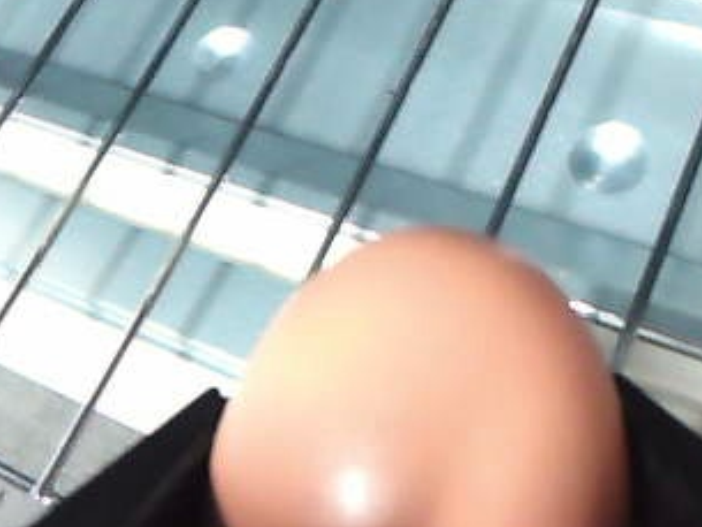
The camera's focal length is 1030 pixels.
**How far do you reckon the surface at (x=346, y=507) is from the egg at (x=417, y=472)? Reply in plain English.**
Straight-line distance, the surface at (x=346, y=507) to the egg at (x=417, y=472): 0.006 m.

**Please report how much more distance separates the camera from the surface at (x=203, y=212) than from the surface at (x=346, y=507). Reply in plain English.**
The camera's distance to the surface at (x=203, y=212) is greater than its distance to the surface at (x=346, y=507) by 0.125 m.

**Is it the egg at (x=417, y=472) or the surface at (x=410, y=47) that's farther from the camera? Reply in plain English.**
Ranking the egg at (x=417, y=472) and the surface at (x=410, y=47) by depth, the farther comes out as the surface at (x=410, y=47).

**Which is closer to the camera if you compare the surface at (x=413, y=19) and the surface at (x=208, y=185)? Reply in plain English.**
From the camera's viewpoint, the closer of the surface at (x=413, y=19) and the surface at (x=208, y=185) is the surface at (x=208, y=185).

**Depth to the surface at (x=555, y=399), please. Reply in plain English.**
In this image, the depth of the surface at (x=555, y=399) is roughly 0.092 m.

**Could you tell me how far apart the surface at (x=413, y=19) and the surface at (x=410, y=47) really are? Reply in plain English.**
Going straight from the surface at (x=413, y=19) to the surface at (x=410, y=47) covers 0.008 m.

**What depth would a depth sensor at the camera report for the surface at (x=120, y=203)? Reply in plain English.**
The z-distance from the camera to the surface at (x=120, y=203) is 0.222 m.

